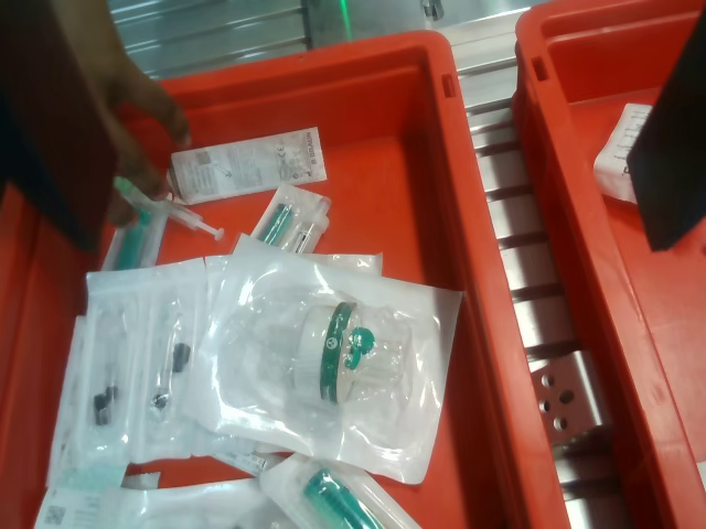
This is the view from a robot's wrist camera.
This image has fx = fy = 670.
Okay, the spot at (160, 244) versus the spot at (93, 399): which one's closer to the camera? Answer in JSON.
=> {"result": "spot at (93, 399)"}
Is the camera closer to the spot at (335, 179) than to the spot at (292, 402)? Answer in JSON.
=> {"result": false}
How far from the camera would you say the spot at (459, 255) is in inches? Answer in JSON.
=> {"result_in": 15.5}
